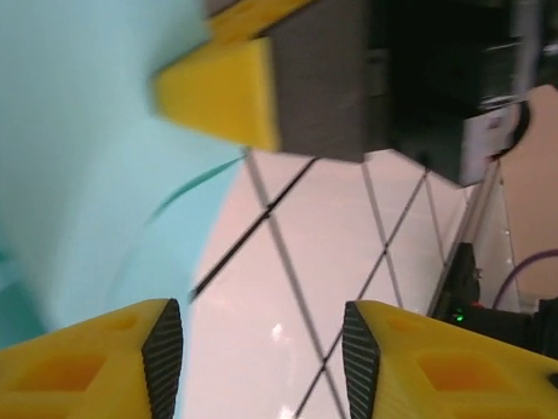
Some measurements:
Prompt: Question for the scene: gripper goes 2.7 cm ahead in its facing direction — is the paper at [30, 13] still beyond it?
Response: yes

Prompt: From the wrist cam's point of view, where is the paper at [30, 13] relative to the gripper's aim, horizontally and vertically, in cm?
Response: 6.1 to the left / 4.8 up

